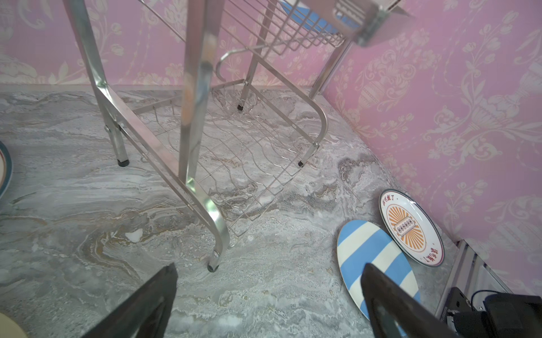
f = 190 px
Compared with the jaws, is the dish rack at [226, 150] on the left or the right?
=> left
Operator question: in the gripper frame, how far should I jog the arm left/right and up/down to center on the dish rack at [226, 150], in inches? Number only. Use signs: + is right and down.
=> -3.8, 3.2
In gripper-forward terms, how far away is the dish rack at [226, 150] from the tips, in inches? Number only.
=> 13.5
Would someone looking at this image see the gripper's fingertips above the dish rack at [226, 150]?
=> no
